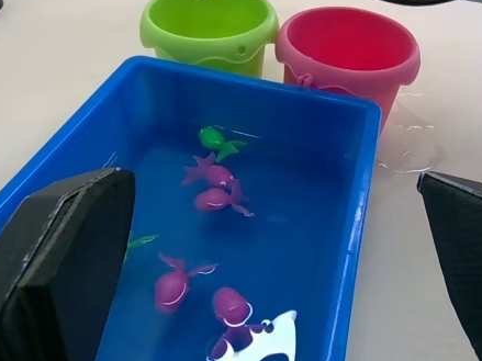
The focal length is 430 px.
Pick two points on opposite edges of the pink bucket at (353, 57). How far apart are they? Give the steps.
Real size ~ 11.5 cm
Edge pixels: (283, 24), (410, 84)
Size in pixels = sqrt((410 - 283)**2 + (84 - 24)**2) = 140 px
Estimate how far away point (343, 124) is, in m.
0.32
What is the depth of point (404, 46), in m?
0.37
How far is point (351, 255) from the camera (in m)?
0.22
